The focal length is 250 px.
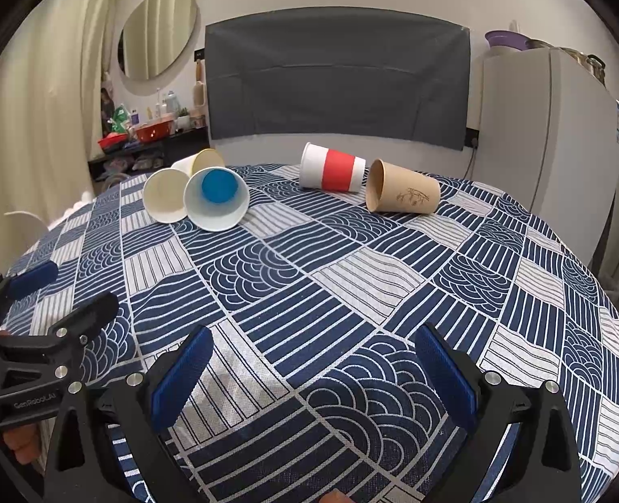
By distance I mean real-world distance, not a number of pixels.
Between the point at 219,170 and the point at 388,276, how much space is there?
0.721ft

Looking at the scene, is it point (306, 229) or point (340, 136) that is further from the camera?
point (340, 136)

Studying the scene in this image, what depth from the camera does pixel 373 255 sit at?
0.232 meters

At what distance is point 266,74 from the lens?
0.838 m

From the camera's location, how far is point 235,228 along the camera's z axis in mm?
278

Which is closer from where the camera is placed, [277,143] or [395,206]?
[395,206]

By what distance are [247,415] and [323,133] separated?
103.1cm

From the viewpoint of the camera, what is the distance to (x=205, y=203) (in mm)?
298

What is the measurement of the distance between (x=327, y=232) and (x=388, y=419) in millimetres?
198

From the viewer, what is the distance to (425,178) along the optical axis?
0.931ft

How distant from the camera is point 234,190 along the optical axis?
304mm

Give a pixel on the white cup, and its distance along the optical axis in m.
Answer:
(165, 196), 0.290 m

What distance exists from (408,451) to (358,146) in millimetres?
1041

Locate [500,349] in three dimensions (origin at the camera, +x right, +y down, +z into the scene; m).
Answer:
(0.140, 0.071, 0.132)

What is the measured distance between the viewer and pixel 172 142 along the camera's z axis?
31.79 inches

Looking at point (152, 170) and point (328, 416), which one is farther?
point (152, 170)

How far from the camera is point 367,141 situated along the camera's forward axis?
94.6cm

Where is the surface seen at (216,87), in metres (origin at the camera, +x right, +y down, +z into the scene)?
(-0.421, -0.748, 0.892)
